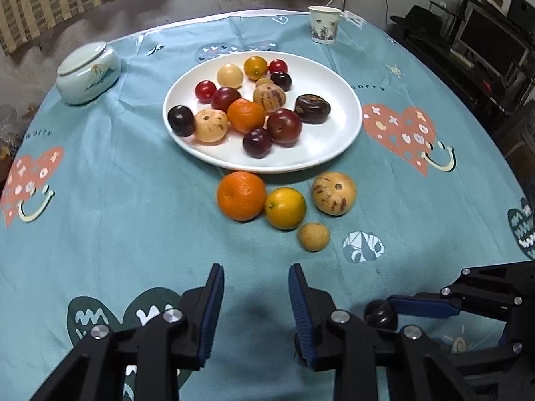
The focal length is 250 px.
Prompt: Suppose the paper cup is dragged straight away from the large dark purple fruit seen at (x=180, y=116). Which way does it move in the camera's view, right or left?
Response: Right.

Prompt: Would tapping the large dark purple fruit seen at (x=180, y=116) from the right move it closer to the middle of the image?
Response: No.

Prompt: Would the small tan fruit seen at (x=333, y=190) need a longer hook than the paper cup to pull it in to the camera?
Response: No.

